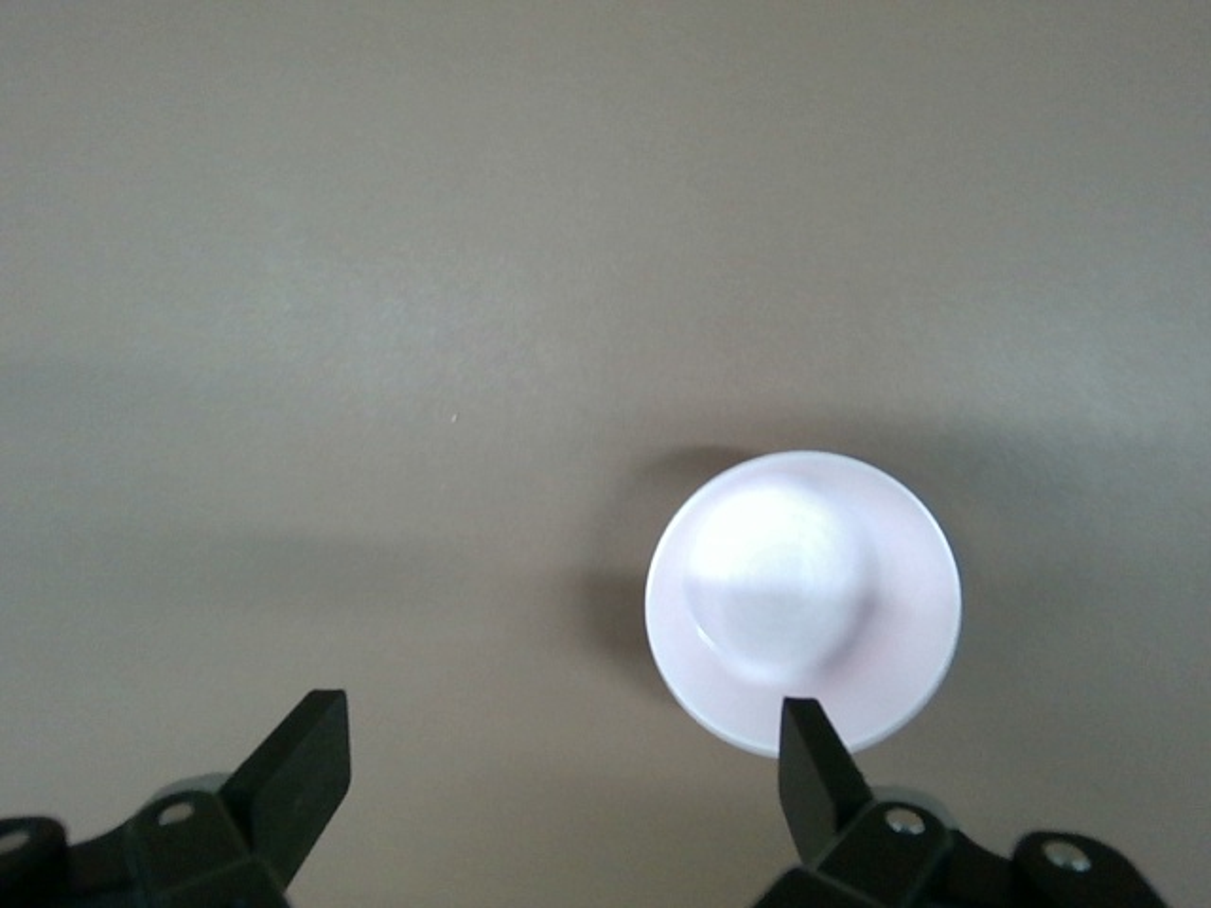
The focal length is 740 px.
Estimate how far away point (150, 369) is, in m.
0.327
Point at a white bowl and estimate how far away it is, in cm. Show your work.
Location: (805, 576)
Edge pixels: (648, 615), (957, 588)
Apparent size = √((957 - 648)² + (615 - 588)²) = 310 px
Physical size ≈ 12.1 cm
Depth = focal length × physical size / apparent size = 740 × 12.1 / 310 = 28.9 cm
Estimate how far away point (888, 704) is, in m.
0.294
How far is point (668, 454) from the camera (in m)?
0.324
